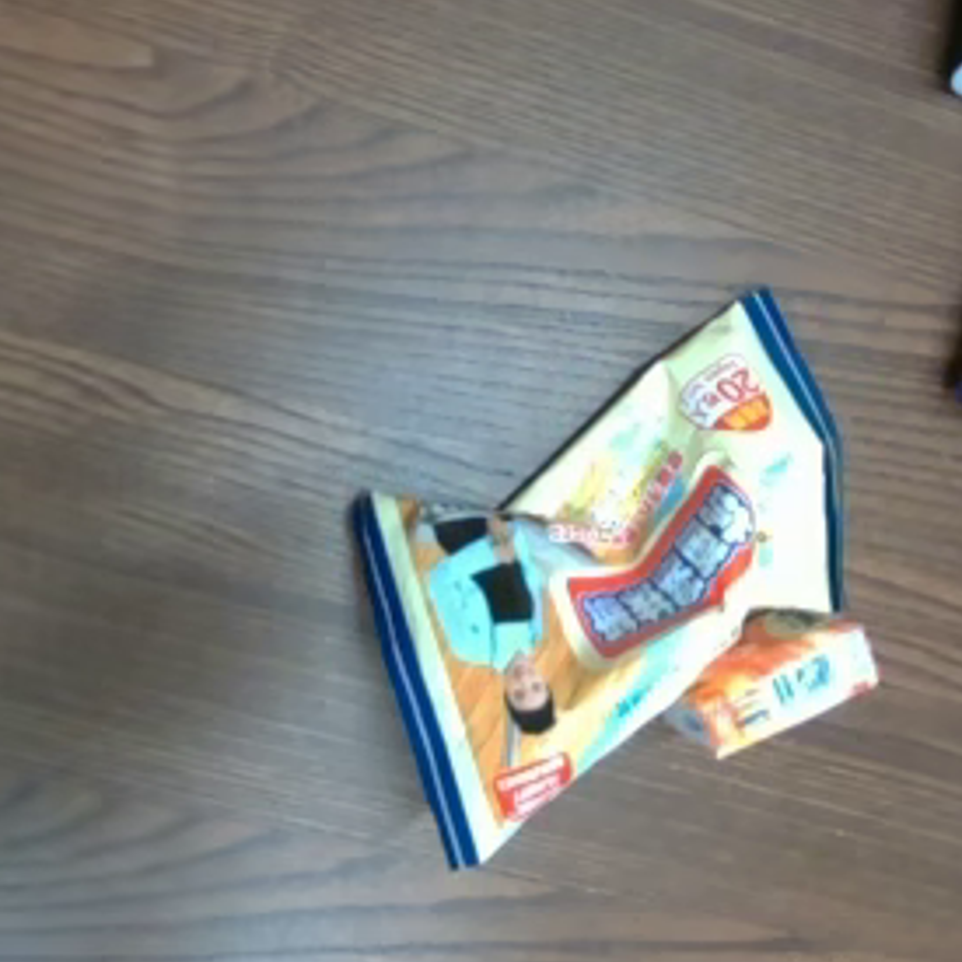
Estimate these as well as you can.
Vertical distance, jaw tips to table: 36 cm.
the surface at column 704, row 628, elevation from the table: 7 cm.
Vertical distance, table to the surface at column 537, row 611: 5 cm.
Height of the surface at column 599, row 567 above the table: 3 cm.
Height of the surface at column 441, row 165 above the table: 0 cm.
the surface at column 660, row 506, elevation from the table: 3 cm.
